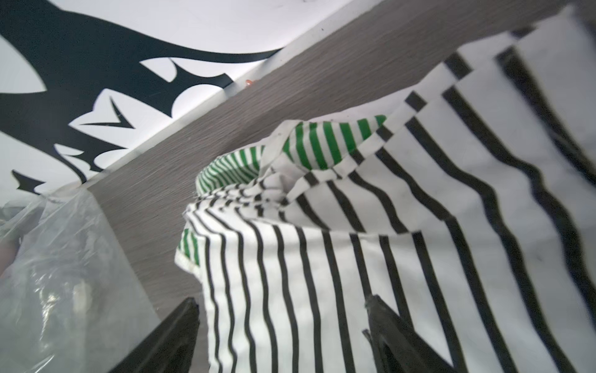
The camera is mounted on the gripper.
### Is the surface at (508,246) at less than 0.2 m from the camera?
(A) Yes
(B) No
A

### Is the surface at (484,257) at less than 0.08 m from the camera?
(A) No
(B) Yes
A

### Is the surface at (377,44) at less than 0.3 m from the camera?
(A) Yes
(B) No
A

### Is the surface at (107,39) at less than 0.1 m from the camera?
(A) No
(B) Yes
A

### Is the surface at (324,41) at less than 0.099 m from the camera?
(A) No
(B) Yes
A

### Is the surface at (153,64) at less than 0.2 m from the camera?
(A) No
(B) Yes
A

